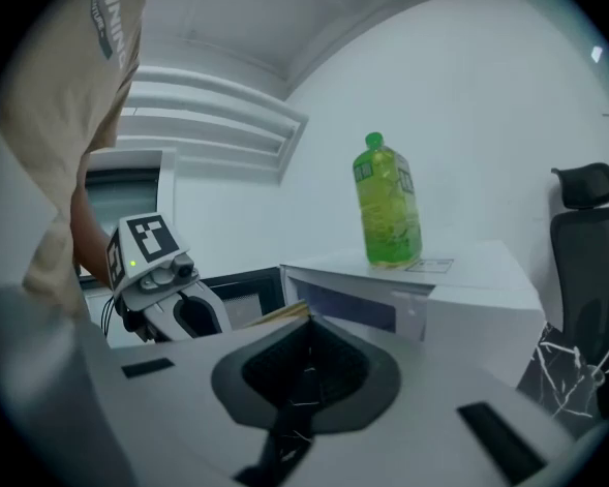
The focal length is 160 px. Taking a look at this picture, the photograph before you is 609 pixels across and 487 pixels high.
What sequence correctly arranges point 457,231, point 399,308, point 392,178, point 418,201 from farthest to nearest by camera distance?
point 418,201, point 457,231, point 392,178, point 399,308

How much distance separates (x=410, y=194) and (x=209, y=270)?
125.8 cm

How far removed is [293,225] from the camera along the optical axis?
1349mm

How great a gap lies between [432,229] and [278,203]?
4.090ft

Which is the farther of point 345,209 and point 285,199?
point 285,199

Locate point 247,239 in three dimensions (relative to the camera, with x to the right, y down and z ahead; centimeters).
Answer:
(-47.0, -3.2, 125.5)

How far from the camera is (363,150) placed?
77.2cm

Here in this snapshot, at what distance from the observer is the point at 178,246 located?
0.552 feet

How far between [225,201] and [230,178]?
21.3cm

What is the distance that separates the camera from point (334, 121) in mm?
892

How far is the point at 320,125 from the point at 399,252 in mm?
1210

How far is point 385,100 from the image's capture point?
0.61m

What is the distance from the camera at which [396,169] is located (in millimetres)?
177

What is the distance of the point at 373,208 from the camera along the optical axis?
0.641 ft

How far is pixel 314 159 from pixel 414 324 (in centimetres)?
118.1

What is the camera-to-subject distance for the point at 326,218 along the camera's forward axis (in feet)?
3.43

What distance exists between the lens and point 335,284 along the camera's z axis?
0.23 m

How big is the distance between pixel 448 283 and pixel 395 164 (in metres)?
0.16

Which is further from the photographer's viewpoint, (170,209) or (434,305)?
(170,209)

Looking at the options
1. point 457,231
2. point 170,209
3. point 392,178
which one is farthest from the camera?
point 170,209

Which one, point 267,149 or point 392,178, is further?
point 267,149

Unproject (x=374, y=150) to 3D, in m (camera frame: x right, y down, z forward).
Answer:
(0.099, -0.132, 0.188)

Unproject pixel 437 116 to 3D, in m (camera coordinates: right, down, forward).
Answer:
(0.605, -0.579, 0.442)
